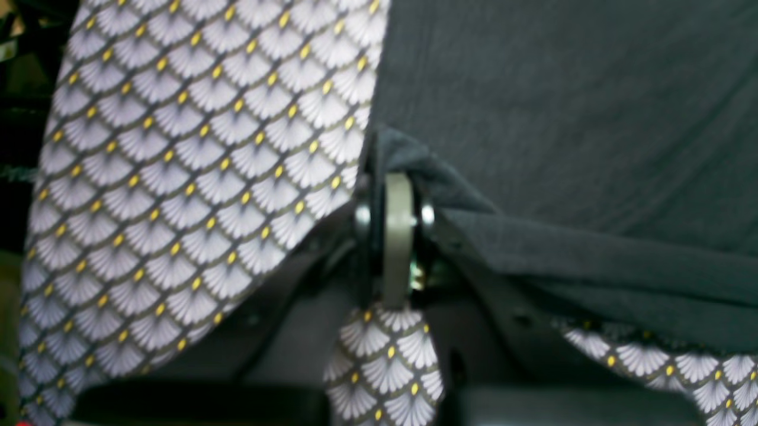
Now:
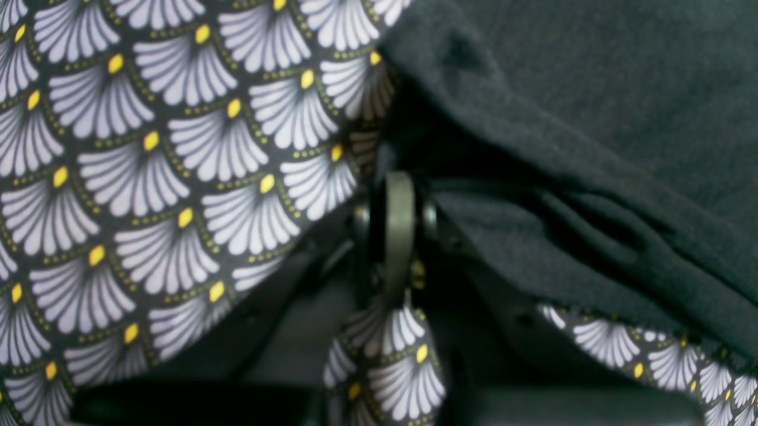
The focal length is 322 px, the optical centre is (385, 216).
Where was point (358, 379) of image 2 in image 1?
[358, 369]
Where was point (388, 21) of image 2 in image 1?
[341, 161]
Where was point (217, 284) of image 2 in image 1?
hidden
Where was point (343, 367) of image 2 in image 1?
[348, 363]
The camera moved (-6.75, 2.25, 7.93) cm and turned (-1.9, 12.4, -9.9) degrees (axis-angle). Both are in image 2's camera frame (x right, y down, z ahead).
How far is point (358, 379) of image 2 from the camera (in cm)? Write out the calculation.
Match in image 1: (358, 369)
Lens distortion: small
With the camera's turn undone = (358, 369) rotated by (1.9, -12.4, 9.9) degrees = (260, 350)
Disparity in x = 260 - 358 = -98 px
Pixels from centre = 260 - 385 = -125 px
Depth = (focal length * move right - pixels from centre * move ahead) / disparity = (322 * (-6.75) - (-125) * 7.93) / (-98) = (-2173.5 - (-991.25)) / (-98) = -1182.25 / (-98) = 12.1 cm
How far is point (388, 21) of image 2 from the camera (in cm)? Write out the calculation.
Match in image 1: (341, 161)
Lens distortion: small
With the camera's turn undone = (341, 161) rotated by (1.9, -12.4, 9.9) degrees = (278, 133)
Disparity in y = 133 - 21 = 112 px
Pixels from centre = 133 - 216 = -83 px
Depth = (focal length * move down - pixels from centre * move ahead) / disparity = (322 * 2.25 - (-83) * 7.93) / 112 = (724.5 - (-658.19)) / 112 = 1382.69 / 112 = 12.3 cm
